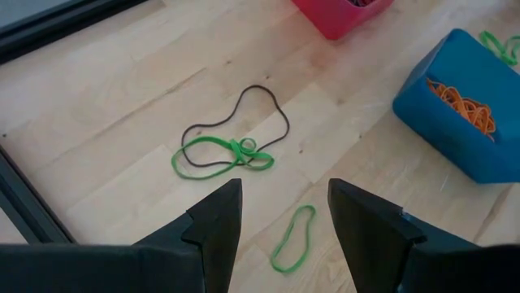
Query: whats the distance to the blue basket at (461, 65) from the gripper fingers
(in inches)
Result: 15.6
Query: tcp to the red basket at (335, 15) along the approach axis, how far
(in inches)
Result: 10.8
Query: The red basket at (335, 15) is the target. How far do I shift sideways and vertically to align? (in inches)
Result: 3.2 to the right and 4.0 up
